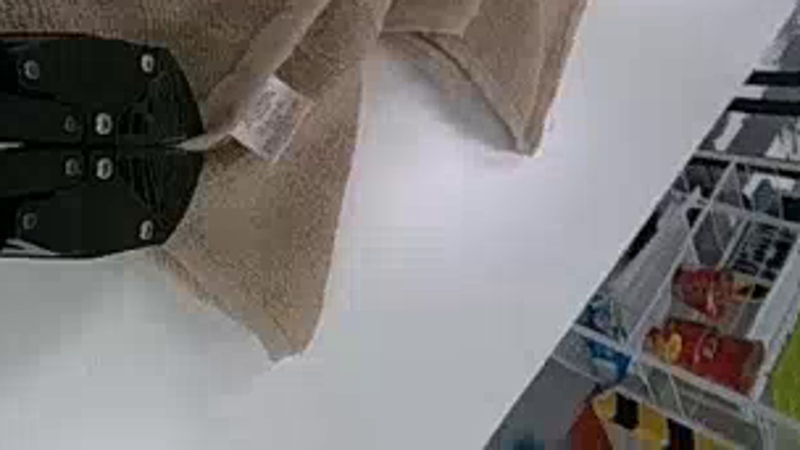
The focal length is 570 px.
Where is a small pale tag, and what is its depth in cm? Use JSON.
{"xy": [277, 111], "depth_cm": 21.5}
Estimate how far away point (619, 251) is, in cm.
45.0
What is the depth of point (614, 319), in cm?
162.9
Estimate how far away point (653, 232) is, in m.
1.87
